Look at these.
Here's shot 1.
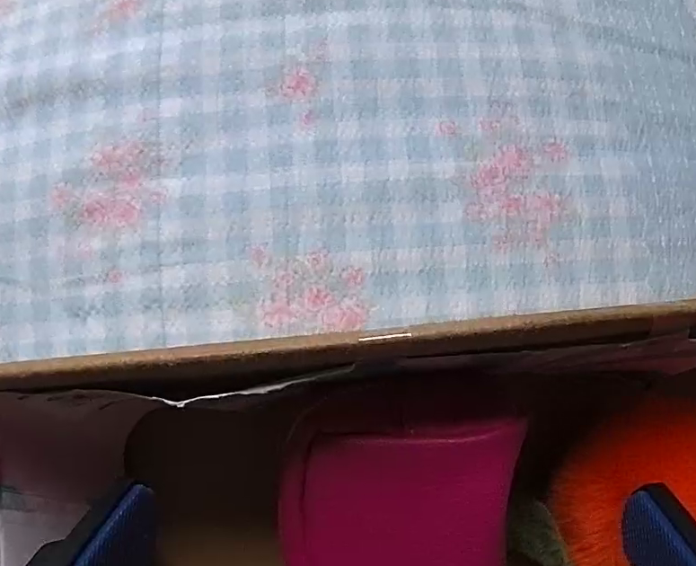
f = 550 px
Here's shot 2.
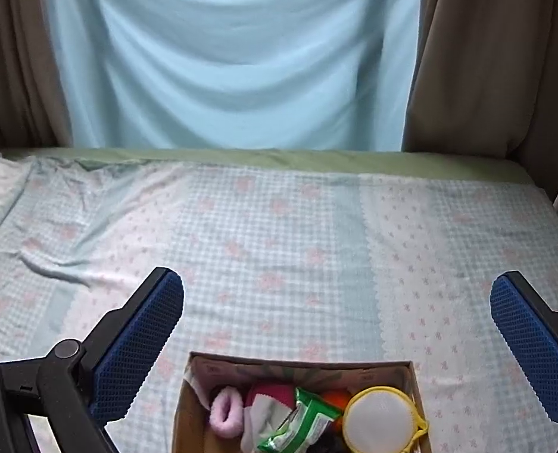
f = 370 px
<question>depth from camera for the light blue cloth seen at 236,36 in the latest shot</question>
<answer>That's 102.2 cm.</answer>
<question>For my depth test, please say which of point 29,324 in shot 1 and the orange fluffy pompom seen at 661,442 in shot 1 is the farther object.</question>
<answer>Probably point 29,324 in shot 1.</answer>
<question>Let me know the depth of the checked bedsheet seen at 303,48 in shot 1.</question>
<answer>Around 22.3 cm.</answer>
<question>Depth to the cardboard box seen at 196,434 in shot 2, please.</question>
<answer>Estimated at 46.8 cm.</answer>
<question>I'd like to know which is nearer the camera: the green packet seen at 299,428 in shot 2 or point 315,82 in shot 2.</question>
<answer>Going with the green packet seen at 299,428 in shot 2.</answer>
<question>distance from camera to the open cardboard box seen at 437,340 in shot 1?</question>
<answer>The camera is 10.8 cm from the open cardboard box seen at 437,340 in shot 1.</answer>
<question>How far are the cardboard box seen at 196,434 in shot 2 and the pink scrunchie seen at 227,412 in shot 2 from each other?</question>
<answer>Somewhere around 6.1 cm.</answer>
